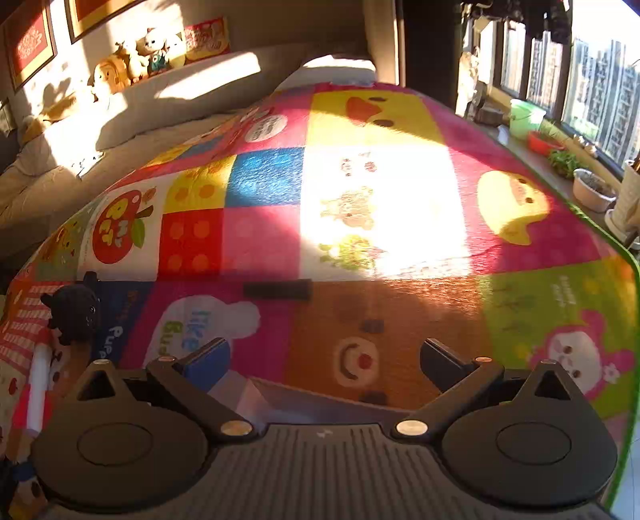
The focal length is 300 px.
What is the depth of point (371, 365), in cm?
25.4
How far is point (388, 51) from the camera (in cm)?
75.4
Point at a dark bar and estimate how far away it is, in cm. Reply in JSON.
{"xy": [278, 289], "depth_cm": 32.6}
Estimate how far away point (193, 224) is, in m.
0.361
